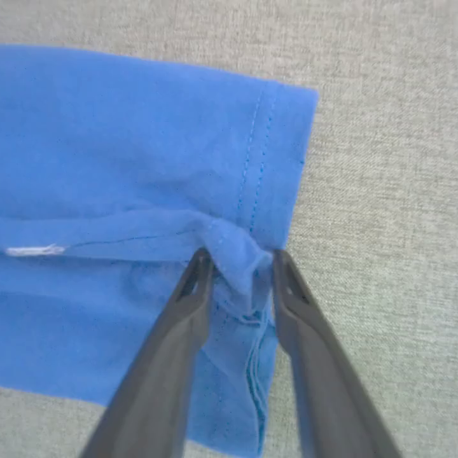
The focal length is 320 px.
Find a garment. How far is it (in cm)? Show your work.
Pixel: (39, 169)
Edges: (20, 389), (72, 49)
Size in the image = √((72 - 20)² + (389 - 49)²) = 344 px
Real size ≈ 13.3 cm
Distance from the camera = focal length × real size / size in the image = 320 × 13.3 / 344 = 12.4 cm
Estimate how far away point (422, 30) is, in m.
0.118
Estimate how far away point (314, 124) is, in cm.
11.9
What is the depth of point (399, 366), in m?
0.113
